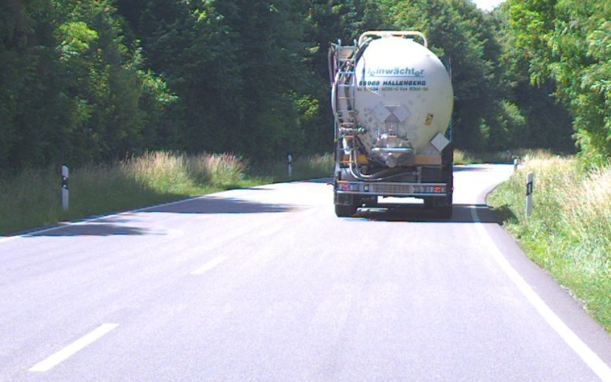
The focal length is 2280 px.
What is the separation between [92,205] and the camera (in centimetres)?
4594

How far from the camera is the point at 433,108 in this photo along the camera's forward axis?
1799 inches

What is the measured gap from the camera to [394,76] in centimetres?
4576

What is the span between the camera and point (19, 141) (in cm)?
5795

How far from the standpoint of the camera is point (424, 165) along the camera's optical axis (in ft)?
159

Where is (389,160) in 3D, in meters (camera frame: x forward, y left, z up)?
(46.23, -1.69, 0.62)

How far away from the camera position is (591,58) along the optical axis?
60.1 m

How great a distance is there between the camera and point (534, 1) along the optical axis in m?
66.4

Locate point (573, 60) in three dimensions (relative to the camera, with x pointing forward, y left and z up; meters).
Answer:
(64.82, -7.62, 3.70)

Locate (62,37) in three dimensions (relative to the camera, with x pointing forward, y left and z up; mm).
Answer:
(60735, 6417, 4046)

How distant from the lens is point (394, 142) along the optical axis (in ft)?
150

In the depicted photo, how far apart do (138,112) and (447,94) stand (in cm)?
3122

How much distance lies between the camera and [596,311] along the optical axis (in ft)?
69.4
